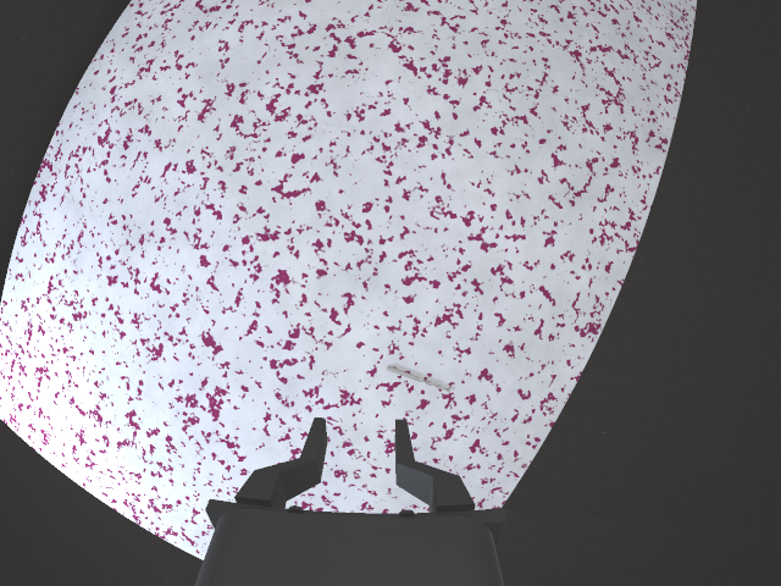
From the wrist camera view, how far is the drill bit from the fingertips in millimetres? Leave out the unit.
259
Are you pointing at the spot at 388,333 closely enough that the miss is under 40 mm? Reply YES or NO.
NO
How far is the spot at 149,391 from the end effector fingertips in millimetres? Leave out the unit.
370
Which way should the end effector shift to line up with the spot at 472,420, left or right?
right
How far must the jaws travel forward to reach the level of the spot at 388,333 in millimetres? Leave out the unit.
242
